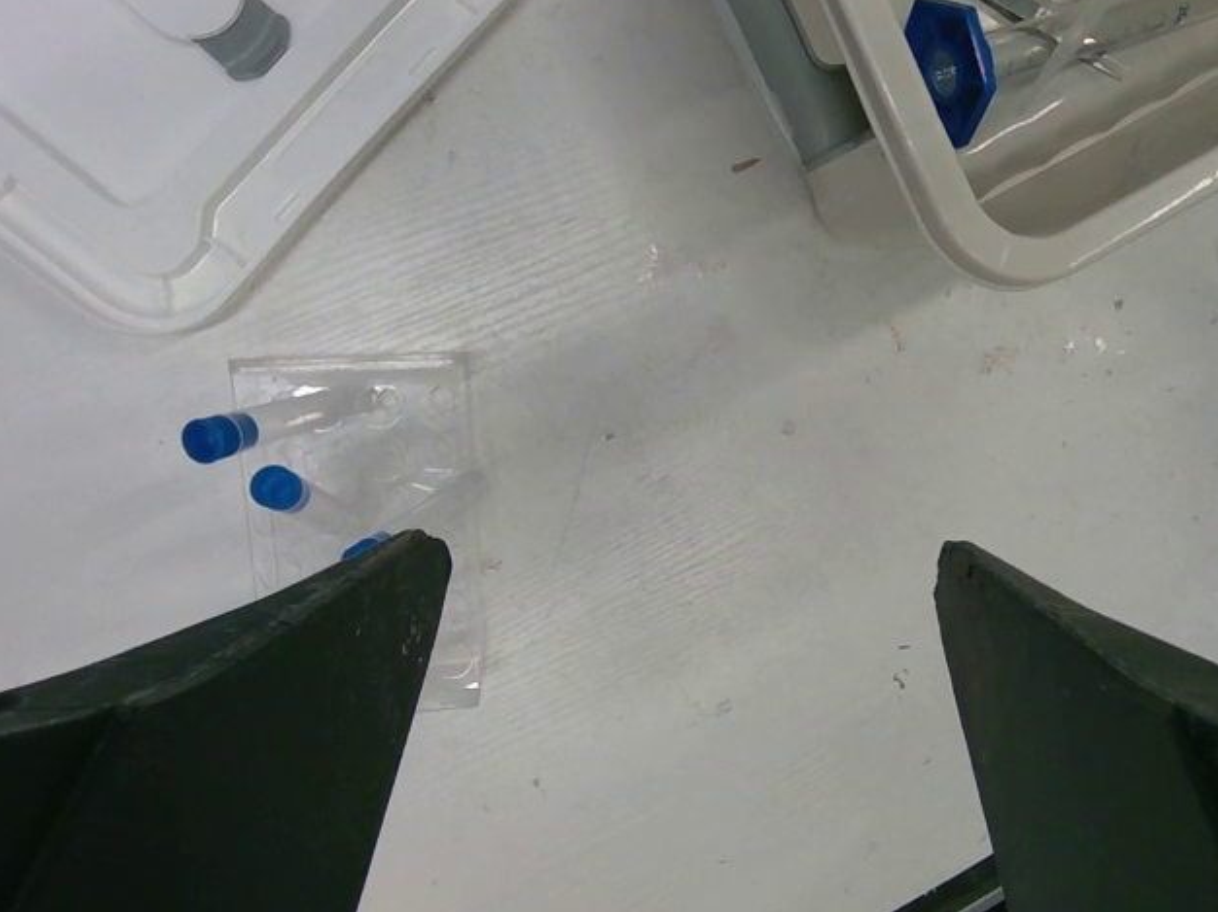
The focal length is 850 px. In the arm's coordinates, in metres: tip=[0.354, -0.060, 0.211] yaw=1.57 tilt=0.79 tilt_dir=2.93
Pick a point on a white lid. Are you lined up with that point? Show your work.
White lid: pixel (139, 168)
Spot straight below the gripper: (602, 444)
Error right in the picture ~ -0.164 m
Error up in the picture ~ 0.102 m
Picture right, in the arm's axes = (cos(yaw), sin(yaw)) = (cos(1.57), sin(1.57)) = (0.001, 1.000)
Picture up, in the arm's axes = (-sin(yaw), cos(yaw)) = (-1.000, 0.001)
Move = error right * picture right + error up * picture up = -0.164 * (0.001, 1.000) + 0.102 * (-1.000, 0.001) = (-0.102, -0.164) m
New position = tip + move = (0.354, -0.060) + (-0.102, -0.164) = (0.252, -0.224) m
Length of the move = sqrt((-0.102)**2 + (-0.164)**2) = 0.193 m
Lined up (within 0.02 m)? 0.193 >= 0.02, so no
